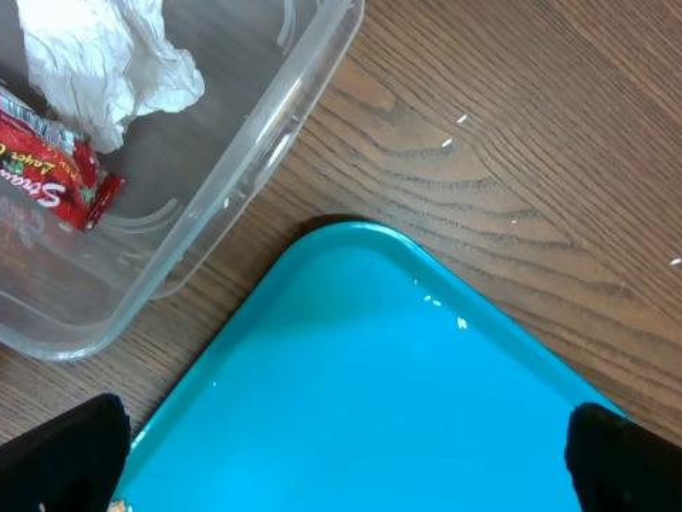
Looking down the gripper's axis, how far ahead of the tips is the red wrapper at pixel (0, 135) (cm)?
Answer:
12.1
Which one, up or down in the camera frame, makes the tool point straight at the white paper wad at pixel (107, 64)?
Answer:
up
How far in front of the end effector tip, along its axis, is the white paper wad at pixel (107, 64) (cm)?
Answer:
12.1
For the fingers to point straight at the red wrapper at pixel (0, 135), how much horizontal and vertical travel is needed (cm)?
Answer:
left 14.4, up 3.4
In this picture, the white paper wad at pixel (107, 64) is left of the gripper or right?
Answer:
left
